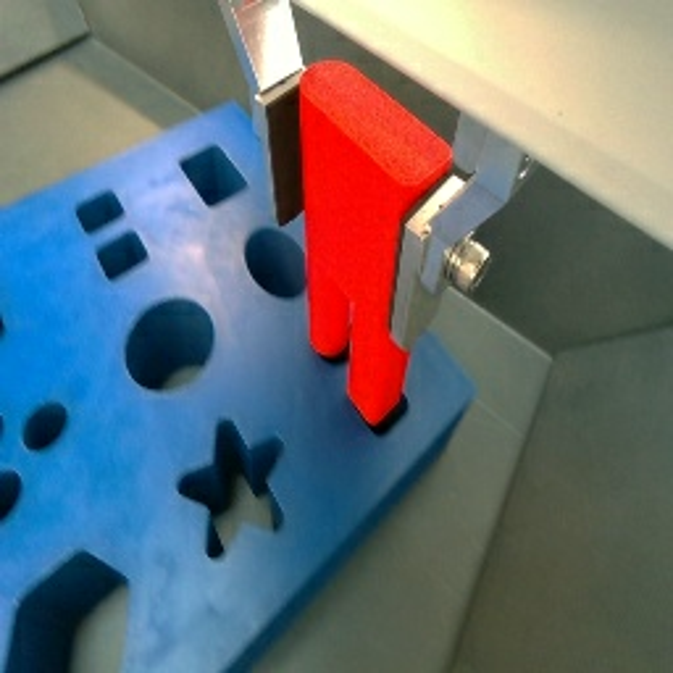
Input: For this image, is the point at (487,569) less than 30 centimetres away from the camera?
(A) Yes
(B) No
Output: (A) Yes
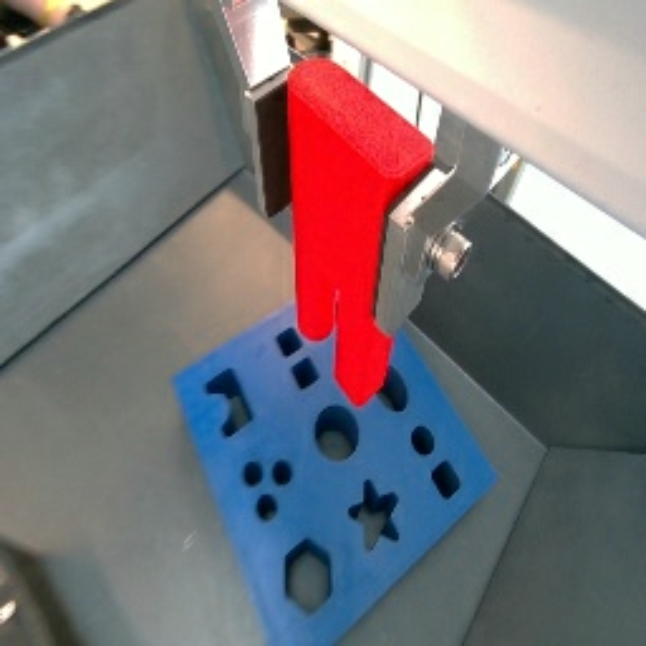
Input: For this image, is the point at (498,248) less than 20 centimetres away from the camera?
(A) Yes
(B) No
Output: (B) No
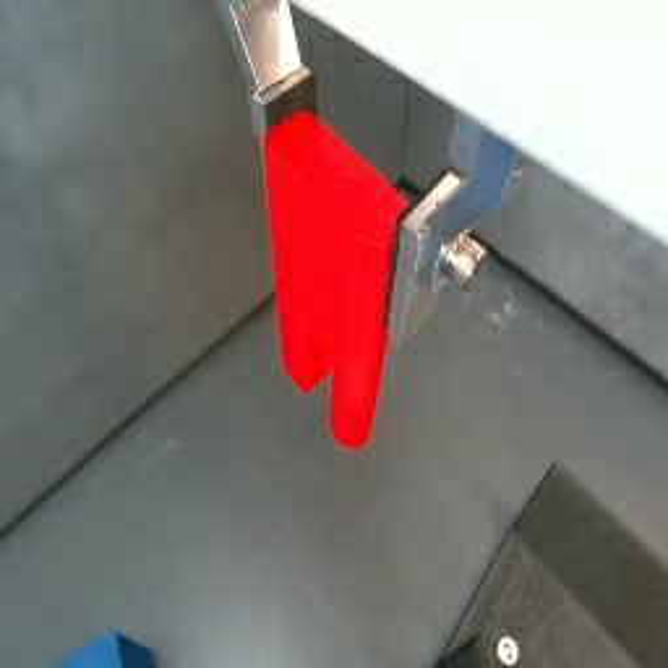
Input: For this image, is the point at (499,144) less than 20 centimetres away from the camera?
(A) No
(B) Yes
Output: (B) Yes
